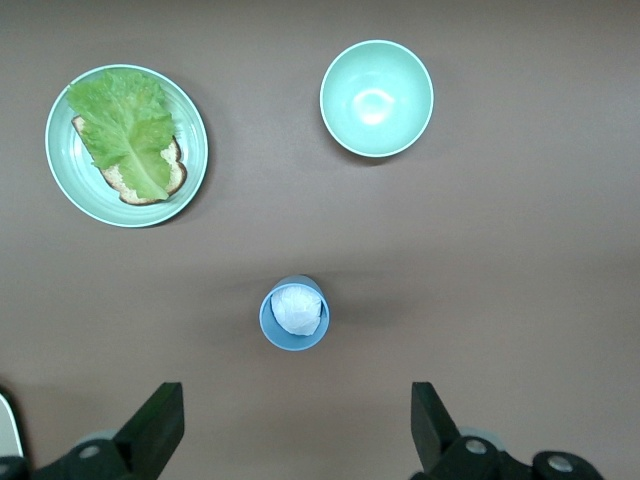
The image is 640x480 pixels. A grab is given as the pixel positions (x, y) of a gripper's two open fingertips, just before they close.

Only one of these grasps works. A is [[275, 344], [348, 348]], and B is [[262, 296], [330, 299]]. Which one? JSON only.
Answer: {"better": "B", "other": "slips"}

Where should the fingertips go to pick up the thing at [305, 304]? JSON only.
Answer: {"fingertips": [[262, 298], [330, 307]]}

